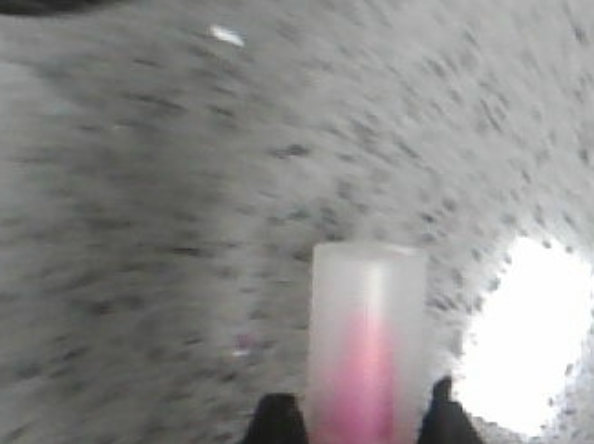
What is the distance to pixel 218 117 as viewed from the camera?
15.8cm

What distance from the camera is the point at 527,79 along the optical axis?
0.156 m

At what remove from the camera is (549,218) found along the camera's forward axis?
156mm

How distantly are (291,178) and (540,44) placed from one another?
50mm

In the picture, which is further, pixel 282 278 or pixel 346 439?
pixel 282 278

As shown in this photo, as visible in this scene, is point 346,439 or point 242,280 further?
point 242,280

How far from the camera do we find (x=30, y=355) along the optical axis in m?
0.159

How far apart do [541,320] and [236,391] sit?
0.179 feet

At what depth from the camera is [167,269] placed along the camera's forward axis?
0.159 m

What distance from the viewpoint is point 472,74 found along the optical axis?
15.6cm

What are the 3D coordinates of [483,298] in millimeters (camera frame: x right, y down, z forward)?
(33, 13, 156)

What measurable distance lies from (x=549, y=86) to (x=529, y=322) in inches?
1.64

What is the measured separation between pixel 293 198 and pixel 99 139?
0.115 ft

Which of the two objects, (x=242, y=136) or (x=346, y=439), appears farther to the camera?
(x=242, y=136)

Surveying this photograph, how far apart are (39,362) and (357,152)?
66 mm

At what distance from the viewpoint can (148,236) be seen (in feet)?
0.521

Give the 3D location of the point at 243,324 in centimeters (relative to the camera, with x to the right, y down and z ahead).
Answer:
(-0.9, 1.8, 15.8)

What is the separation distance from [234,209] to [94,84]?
0.032 meters

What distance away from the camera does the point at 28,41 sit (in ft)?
0.523

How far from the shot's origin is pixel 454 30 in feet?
0.514

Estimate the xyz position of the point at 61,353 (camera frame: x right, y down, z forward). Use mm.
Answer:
(-40, 23, 159)
